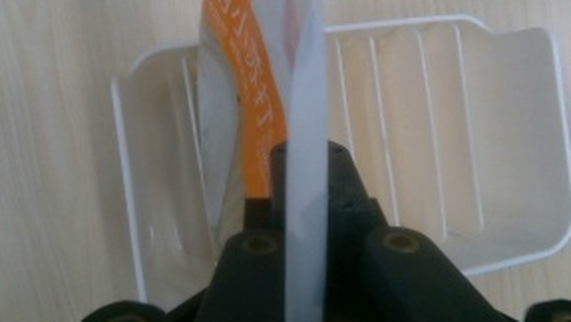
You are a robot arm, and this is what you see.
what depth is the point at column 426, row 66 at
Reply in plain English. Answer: From where the picture was taken, the point at column 426, row 66 is about 26.6 cm away.
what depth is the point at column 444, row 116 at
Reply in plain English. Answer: From where the picture was taken, the point at column 444, row 116 is about 26.5 cm away.
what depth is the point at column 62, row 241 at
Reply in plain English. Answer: From where the picture was taken, the point at column 62, row 241 is about 26.6 cm away.
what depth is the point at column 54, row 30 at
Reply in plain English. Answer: From where the picture was taken, the point at column 54, row 30 is about 25.9 cm away.
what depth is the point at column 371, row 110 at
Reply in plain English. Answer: From where the picture was taken, the point at column 371, row 110 is about 30.6 cm away.
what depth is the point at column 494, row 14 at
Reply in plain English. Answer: From where the picture was taken, the point at column 494, row 14 is about 33.5 cm away.
